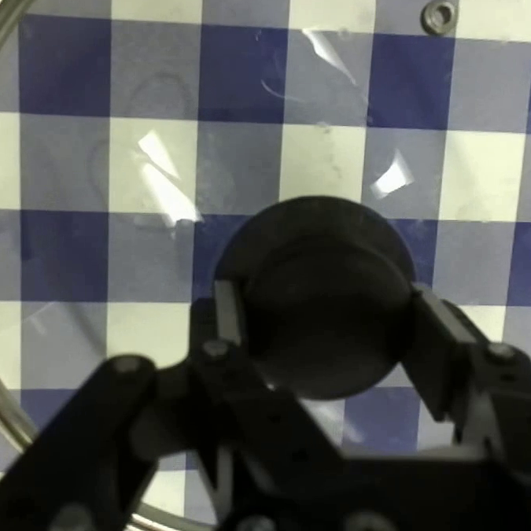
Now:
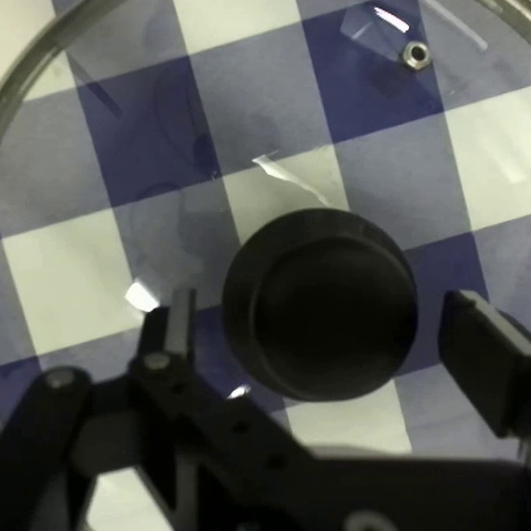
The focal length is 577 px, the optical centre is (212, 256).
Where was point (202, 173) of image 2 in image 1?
[96, 296]
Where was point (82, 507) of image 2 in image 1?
on the gripper
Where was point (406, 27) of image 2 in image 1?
hidden
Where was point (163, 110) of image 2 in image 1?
[80, 245]
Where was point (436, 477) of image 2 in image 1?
on the gripper
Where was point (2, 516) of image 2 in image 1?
on the gripper
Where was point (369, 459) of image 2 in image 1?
on the gripper
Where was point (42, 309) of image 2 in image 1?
out of view
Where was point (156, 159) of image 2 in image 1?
[65, 277]
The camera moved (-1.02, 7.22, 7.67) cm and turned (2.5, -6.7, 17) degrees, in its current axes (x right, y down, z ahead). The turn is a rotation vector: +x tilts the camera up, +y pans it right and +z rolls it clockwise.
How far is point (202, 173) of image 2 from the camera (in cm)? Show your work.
Match in image 1: (96, 296)
Lens distortion: small
Corrected for the turn = (96, 296) rotated by (-2.5, 6.7, -17) degrees = (184, 342)
Disparity in y = 342 - 173 = 169 px
Pixels from centre = 342 - 256 = 86 px
Depth = (focal length * move down - pixels from centre * move ahead) / disparity = (577 * 7.22 - 86 * 7.67) / 169 = (4165.94 - 659.62) / 169 = 3506.32 / 169 = 20.7 cm
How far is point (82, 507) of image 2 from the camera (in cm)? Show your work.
Match in image 1: it moves with the camera, so can't triangulate
Depth: about 11.2 cm
